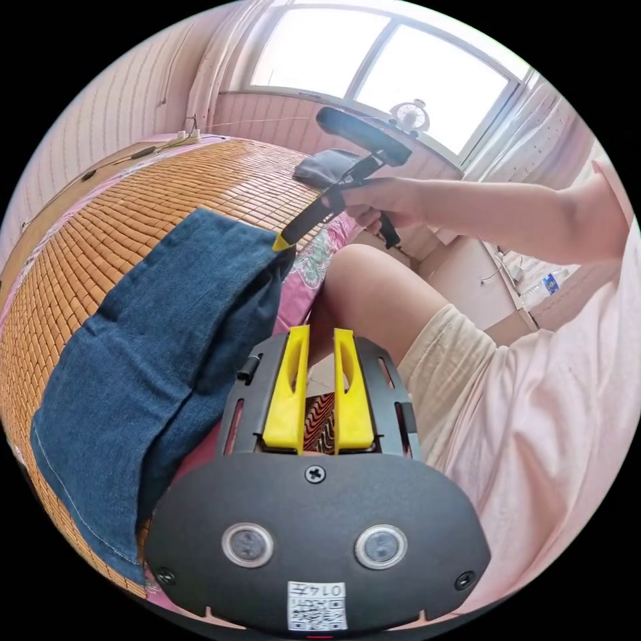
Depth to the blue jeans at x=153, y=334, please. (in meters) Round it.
Estimated at 0.22 meters.
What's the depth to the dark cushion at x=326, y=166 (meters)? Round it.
Maybe 0.62 meters.
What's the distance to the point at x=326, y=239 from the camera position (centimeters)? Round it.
It's roughly 51 centimeters from the lens.
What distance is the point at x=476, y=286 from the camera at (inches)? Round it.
Depth: 40 inches.
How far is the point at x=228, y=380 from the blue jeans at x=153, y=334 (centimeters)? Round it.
About 14 centimeters, straight-line.
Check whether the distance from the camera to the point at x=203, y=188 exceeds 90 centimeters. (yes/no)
No
